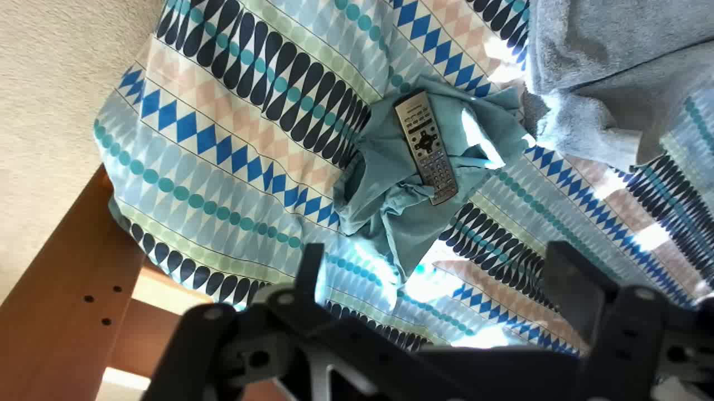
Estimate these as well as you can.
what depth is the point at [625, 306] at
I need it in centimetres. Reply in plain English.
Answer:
The depth of the point at [625, 306] is 11.0 cm.
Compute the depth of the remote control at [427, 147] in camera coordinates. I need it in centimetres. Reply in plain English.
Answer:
The depth of the remote control at [427, 147] is 62.3 cm.
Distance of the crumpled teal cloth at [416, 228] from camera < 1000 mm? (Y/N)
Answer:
Y
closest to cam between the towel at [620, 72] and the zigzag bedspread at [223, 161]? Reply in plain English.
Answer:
Comparing the towel at [620, 72] and the zigzag bedspread at [223, 161], the smaller distance from the camera belongs to the zigzag bedspread.
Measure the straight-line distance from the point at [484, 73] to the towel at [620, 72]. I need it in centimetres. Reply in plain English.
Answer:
The distance from the point at [484, 73] to the towel at [620, 72] is 22.1 cm.
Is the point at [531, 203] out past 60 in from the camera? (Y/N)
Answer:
N
